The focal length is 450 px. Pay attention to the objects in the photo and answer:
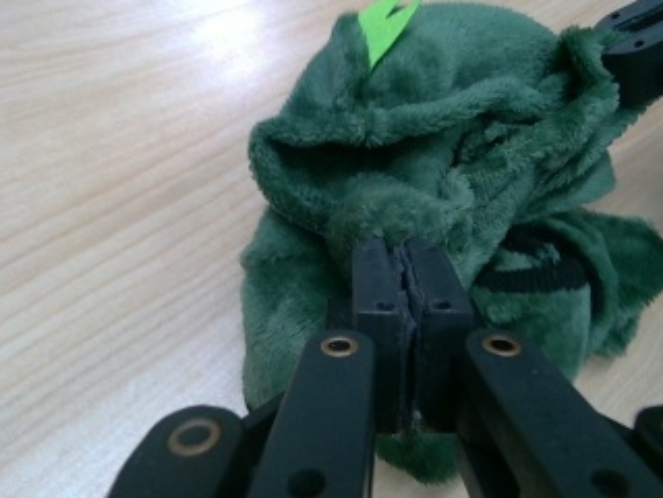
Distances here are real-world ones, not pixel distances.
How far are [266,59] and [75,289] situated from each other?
0.502 ft

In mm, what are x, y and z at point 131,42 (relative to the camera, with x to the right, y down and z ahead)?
(-105, -109, 240)

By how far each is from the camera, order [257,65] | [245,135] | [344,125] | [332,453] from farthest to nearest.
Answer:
[257,65] > [245,135] > [344,125] > [332,453]

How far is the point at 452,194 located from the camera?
0.14 metres

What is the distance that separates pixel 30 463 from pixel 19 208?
98 mm

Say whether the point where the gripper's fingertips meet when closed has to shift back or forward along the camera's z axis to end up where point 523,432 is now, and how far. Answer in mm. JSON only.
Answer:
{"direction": "back", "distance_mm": 62}

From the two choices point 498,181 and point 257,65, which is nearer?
point 498,181

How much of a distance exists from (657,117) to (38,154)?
0.34 meters

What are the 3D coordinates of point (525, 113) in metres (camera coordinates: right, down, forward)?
(0.065, -0.045, 0.147)

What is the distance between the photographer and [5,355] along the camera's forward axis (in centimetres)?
15.6

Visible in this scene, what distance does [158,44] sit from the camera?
0.24m

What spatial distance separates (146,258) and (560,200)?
6.26 inches

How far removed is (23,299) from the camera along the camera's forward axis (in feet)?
0.55

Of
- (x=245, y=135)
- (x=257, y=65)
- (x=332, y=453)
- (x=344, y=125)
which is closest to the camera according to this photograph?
(x=332, y=453)

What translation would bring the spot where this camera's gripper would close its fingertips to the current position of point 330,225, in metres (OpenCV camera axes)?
(-0.014, -0.014, 0.004)

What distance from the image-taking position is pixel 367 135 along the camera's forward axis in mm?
136

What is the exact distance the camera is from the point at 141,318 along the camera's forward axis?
0.553ft

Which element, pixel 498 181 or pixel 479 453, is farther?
pixel 498 181

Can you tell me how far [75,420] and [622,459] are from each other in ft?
0.52

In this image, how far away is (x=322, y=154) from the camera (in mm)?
143

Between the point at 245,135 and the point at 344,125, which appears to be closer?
the point at 344,125

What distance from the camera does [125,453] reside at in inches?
5.77

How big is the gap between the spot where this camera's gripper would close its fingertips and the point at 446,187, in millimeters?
47

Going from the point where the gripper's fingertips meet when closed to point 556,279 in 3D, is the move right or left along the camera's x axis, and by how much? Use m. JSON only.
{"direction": "right", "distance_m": 0.063}

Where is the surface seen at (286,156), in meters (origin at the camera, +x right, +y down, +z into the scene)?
(-0.013, -0.028, 0.139)

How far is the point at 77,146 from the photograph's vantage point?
7.98 inches

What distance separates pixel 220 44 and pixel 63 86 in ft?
0.27
